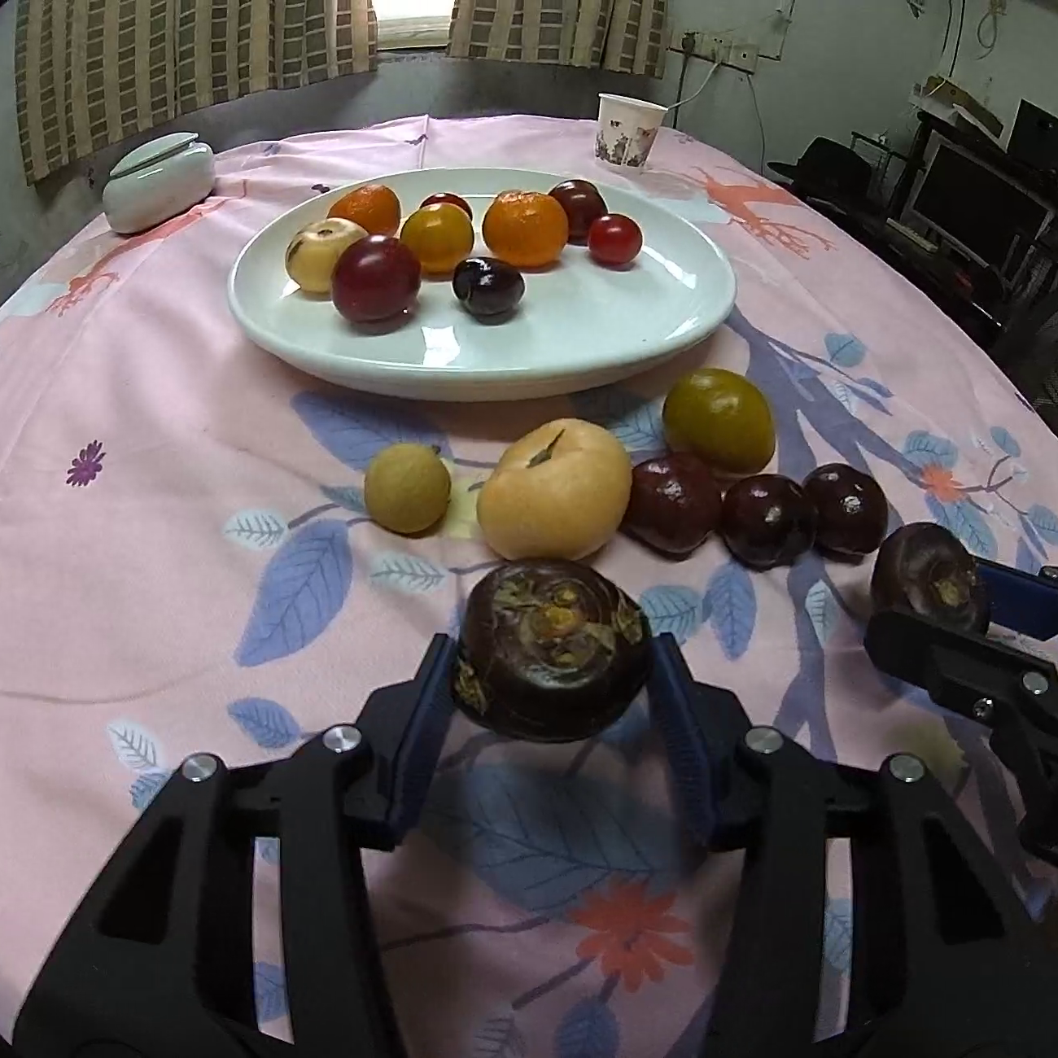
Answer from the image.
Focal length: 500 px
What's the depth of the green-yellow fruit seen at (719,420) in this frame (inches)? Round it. About 6 inches
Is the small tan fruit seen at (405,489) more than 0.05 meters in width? No
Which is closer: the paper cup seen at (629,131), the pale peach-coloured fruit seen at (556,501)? The pale peach-coloured fruit
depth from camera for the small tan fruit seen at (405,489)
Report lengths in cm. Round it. About 13 centimeters
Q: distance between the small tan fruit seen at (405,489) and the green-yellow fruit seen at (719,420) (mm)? About 101 millimeters
